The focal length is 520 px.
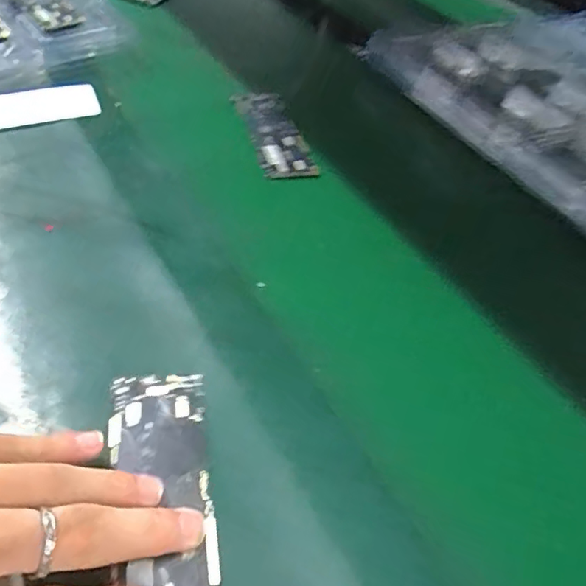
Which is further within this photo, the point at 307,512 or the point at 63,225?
the point at 63,225

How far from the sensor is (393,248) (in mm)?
373

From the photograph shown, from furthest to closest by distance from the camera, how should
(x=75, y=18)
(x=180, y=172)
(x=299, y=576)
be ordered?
(x=75, y=18)
(x=180, y=172)
(x=299, y=576)

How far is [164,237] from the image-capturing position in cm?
32.6

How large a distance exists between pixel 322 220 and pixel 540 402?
0.172m

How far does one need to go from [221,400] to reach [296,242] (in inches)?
5.08

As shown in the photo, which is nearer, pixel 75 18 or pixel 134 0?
pixel 75 18

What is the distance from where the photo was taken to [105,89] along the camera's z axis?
1.386ft

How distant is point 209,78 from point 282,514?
1.285ft

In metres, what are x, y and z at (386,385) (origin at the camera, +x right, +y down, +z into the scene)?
(0.050, 0.049, 0.297)

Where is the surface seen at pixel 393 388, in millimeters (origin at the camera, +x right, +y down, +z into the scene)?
(53, 51, 296)

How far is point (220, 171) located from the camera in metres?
0.392

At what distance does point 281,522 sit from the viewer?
235 mm

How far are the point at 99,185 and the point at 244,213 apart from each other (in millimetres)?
103

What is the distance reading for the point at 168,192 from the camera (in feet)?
1.186

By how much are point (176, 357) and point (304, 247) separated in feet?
0.403

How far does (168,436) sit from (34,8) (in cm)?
44.9

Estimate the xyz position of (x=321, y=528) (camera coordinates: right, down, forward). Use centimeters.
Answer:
(1.1, 10.0, 23.7)

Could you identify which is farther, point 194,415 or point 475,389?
point 475,389

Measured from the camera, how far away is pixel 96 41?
0.451m

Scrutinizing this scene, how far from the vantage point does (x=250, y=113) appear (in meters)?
0.454

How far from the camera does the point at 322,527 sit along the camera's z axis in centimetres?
23.8

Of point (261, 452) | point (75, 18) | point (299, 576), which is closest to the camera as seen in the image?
point (299, 576)
